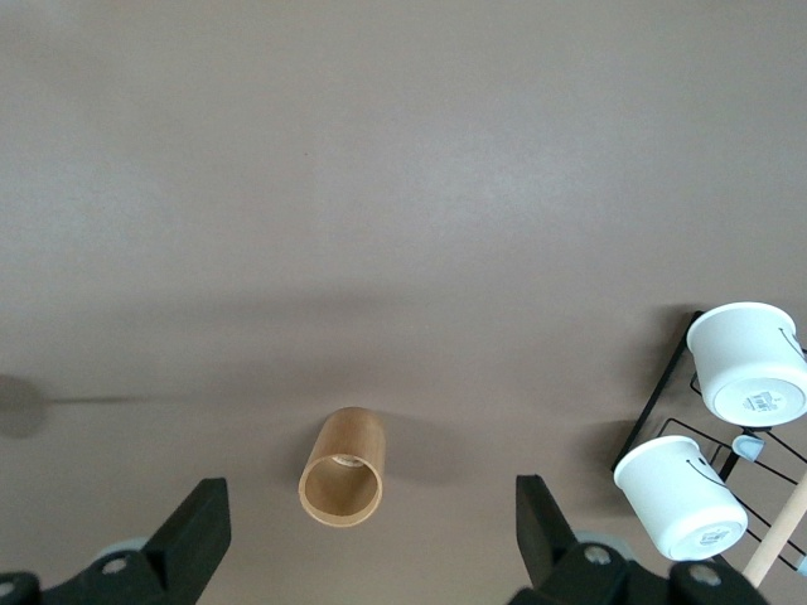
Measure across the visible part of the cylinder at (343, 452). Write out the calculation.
Real span ≈ 13.8 cm
Opposite edges: (337, 526), (347, 407)
Span in pixels = √((347 − 337)² + (526 − 407)²) = 119 px
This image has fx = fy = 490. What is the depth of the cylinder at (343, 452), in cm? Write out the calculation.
Distance = focal length × real span / span in pixels = 490 × 13.8 / 119 = 56.8 cm
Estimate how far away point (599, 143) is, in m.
0.537
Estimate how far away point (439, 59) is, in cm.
52.3
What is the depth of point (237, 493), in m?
0.615
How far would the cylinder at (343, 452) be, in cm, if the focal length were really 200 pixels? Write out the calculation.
Distance = focal length × real span / span in pixels = 200 × 13.8 / 119 = 23.2 cm
